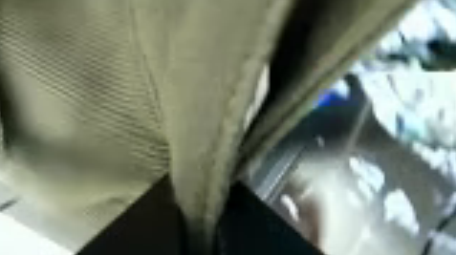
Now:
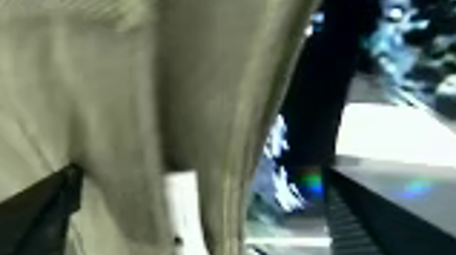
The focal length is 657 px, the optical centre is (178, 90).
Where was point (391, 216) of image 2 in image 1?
on the gripper
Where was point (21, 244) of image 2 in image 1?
on the gripper
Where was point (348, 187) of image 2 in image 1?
on the gripper
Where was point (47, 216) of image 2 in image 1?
on the gripper
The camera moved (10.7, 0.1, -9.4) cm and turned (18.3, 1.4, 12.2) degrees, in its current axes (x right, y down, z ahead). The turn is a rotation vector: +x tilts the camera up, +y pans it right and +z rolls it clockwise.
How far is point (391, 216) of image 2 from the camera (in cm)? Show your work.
Same point in image 1: it moves with the camera, so can't triangulate
Depth ≈ 13.4 cm
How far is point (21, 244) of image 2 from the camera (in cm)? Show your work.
Same point in image 1: it moves with the camera, so can't triangulate
Depth ≈ 12.5 cm
